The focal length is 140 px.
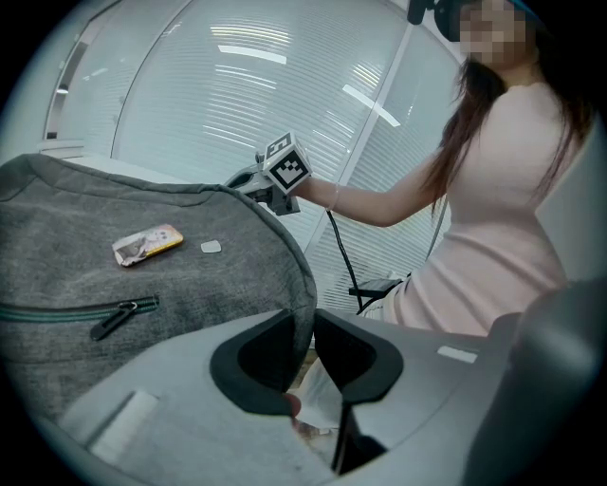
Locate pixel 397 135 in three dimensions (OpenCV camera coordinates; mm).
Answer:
(427, -479, 483)

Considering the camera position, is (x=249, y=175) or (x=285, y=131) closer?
(x=249, y=175)

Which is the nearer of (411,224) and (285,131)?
(285,131)

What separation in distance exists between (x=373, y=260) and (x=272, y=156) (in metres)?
0.734

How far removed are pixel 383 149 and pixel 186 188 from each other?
703 mm

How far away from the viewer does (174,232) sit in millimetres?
127

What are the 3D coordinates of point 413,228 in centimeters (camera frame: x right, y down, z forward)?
(63.3, -7.8, 70.1)

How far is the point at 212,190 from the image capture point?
22.7 cm

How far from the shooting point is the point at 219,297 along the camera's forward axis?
0.101 metres

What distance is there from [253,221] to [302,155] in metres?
0.127

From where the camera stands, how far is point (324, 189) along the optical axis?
0.313 metres

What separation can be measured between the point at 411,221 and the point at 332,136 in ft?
1.993

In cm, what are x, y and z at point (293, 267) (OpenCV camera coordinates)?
(-0.9, 2.6, 14.7)

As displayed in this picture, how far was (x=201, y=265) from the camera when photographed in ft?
0.399

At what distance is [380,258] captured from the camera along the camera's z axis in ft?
2.451

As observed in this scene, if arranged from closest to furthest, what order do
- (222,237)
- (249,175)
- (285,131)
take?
(222,237) → (249,175) → (285,131)

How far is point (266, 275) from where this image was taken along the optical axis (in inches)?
5.45

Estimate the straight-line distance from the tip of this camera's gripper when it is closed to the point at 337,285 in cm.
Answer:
71.6

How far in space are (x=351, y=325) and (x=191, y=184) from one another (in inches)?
12.12

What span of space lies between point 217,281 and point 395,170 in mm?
757

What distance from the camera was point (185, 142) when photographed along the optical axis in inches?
15.49

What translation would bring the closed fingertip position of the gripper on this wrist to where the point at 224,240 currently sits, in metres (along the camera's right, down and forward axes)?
(-0.107, -0.055, 0.058)

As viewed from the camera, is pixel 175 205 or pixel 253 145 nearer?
pixel 175 205

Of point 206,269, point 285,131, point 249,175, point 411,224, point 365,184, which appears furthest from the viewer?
point 411,224

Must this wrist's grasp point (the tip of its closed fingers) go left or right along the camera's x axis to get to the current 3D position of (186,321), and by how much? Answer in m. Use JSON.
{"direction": "left", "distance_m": 0.084}

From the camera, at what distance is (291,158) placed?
0.203 metres

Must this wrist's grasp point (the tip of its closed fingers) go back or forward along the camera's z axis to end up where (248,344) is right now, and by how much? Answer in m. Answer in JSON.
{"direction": "back", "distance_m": 0.053}
